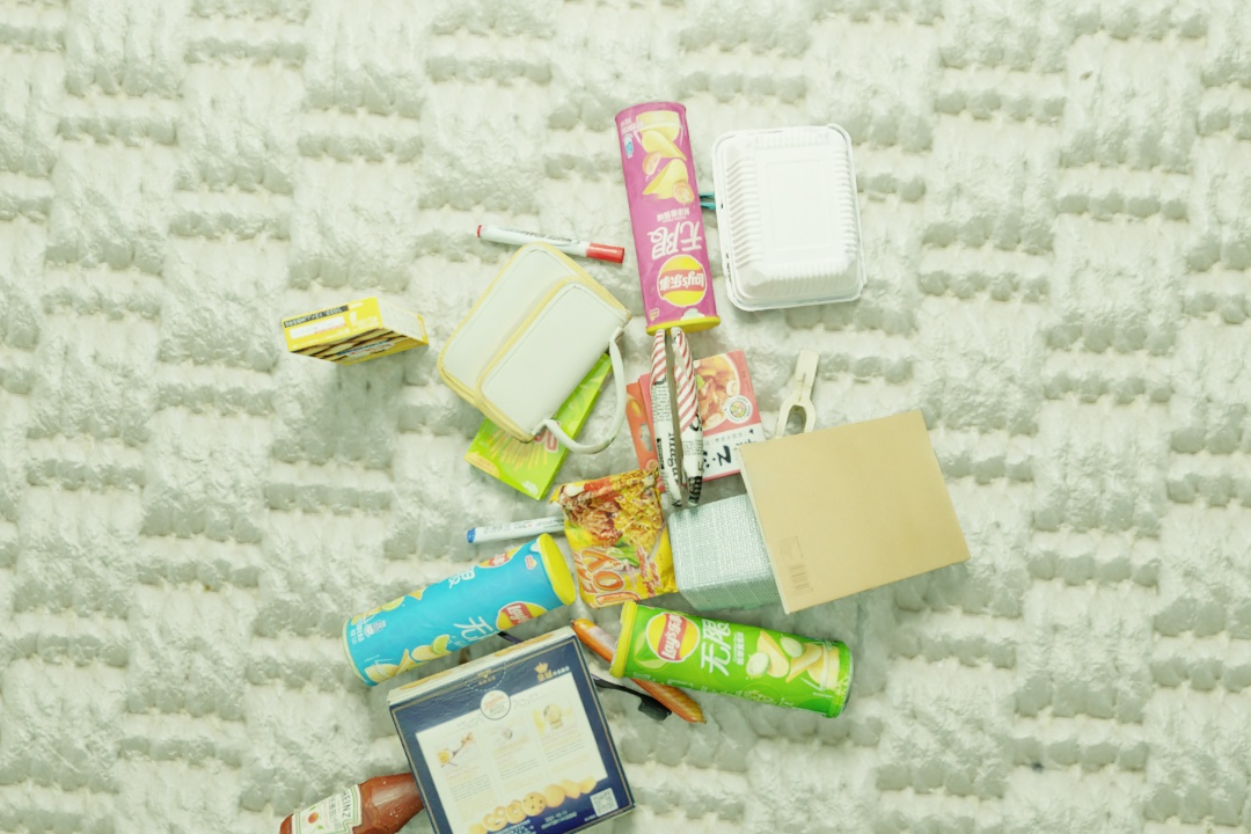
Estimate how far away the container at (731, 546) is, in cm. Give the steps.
Edge pixels: (706, 503), (732, 609)
Physical span parallel to the image plane ≈ 10.1 cm
Span in the image = √((732 − 706)² + (609 − 503)²) = 109 px
Focal length ≈ 1060 px
Distance from the camera = focal length × physical span / span in the image = 1060 × 10.1 / 109 = 98.2 cm
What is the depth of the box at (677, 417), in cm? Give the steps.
Edge pixels: (665, 329), (686, 507)
Physical span parallel to the image plane ≈ 16.1 cm
Span in the image = √((686 − 665)² + (507 − 329)²) = 179 px
Distance from the camera = focal length × physical span / span in the image = 1060 × 16.1 / 179 = 95.3 cm
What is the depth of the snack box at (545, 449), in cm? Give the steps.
Edge pixels: (604, 354), (526, 495)
Physical span parallel to the image plane ≈ 15.7 cm
Span in the image = √((604 − 526)² + (495 − 354)²) = 161 px
Distance from the camera = focal length × physical span / span in the image = 1060 × 15.7 / 161 = 103.4 cm
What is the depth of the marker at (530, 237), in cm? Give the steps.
Edge pixels: (476, 231), (624, 256)
Physical span parallel to the image plane ≈ 14.6 cm
Span in the image = √((624 − 476)² + (256 − 231)²) = 150 px
Distance from the camera = focal length × physical span / span in the image = 1060 × 14.6 / 150 = 103.2 cm
